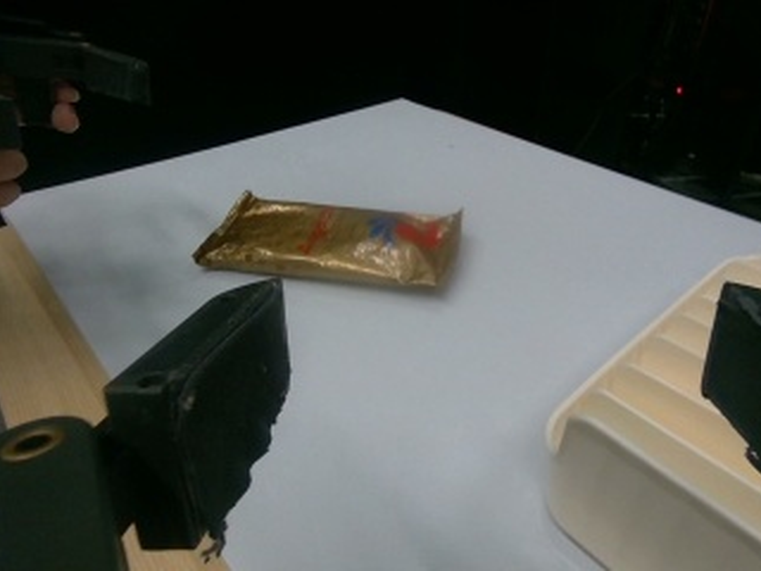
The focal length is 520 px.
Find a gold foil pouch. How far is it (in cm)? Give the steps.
Position in the image: (281, 239)
Endpoints: (217, 229), (454, 250)
Apparent size = √((454 - 217)² + (250 - 229)²) = 238 px
True size ≈ 19.1 cm
Depth = focal length · true size / apparent size = 520 · 19.1 / 238 = 41.7 cm
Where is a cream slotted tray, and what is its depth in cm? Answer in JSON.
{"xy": [664, 503], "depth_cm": 16.9}
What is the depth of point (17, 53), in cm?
28.6
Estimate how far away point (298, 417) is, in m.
0.29
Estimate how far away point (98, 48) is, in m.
0.31
